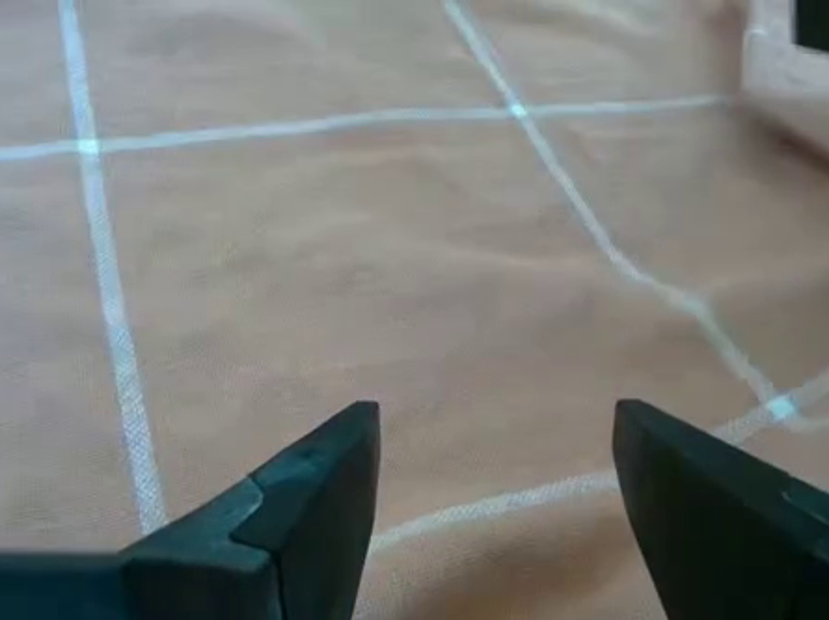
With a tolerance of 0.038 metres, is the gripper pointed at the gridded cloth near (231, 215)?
No
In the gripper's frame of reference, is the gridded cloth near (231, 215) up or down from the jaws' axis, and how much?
0.022 metres up
